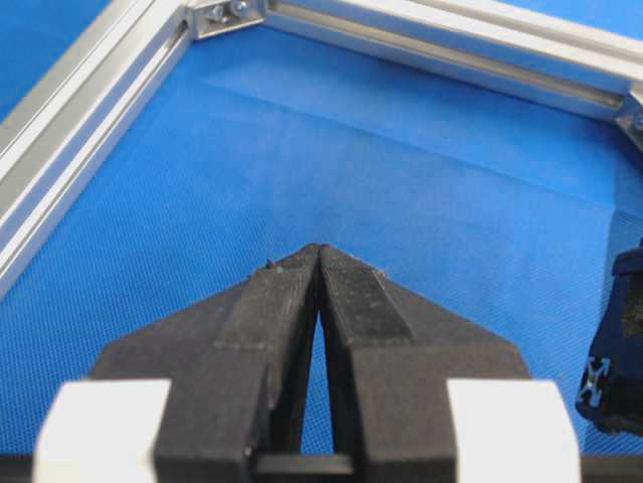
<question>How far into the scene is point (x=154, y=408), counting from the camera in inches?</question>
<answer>2.5 inches</answer>
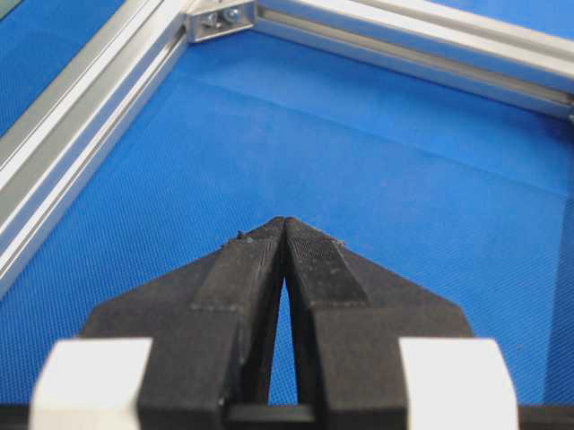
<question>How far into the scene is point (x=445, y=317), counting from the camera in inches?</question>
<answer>2.8 inches</answer>
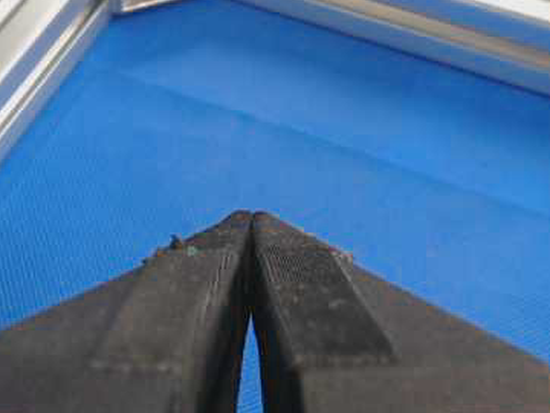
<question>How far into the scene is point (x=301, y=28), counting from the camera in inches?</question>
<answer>13.1 inches</answer>
